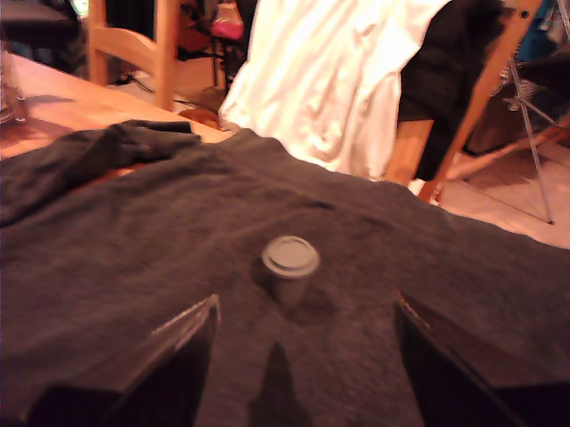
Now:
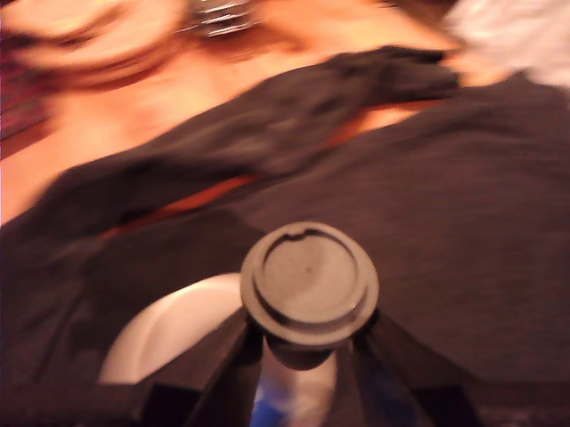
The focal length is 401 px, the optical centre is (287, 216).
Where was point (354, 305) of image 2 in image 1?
moved
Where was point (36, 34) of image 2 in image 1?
out of view
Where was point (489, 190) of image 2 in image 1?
[200, 212]
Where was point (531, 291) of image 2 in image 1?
[216, 277]
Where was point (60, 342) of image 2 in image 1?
out of view
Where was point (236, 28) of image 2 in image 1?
out of view
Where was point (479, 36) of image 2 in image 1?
[238, 121]
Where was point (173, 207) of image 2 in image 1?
out of view
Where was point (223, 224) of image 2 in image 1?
out of view
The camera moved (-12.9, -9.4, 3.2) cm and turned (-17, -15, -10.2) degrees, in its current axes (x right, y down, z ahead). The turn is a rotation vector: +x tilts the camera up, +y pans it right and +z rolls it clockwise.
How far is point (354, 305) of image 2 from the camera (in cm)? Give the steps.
In image 1: it moved, so can't triangulate
Estimated depth ≈ 10.1 cm
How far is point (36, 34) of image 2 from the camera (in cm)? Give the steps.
In image 1: out of view, so can't triangulate
Estimated depth ≈ 45.3 cm
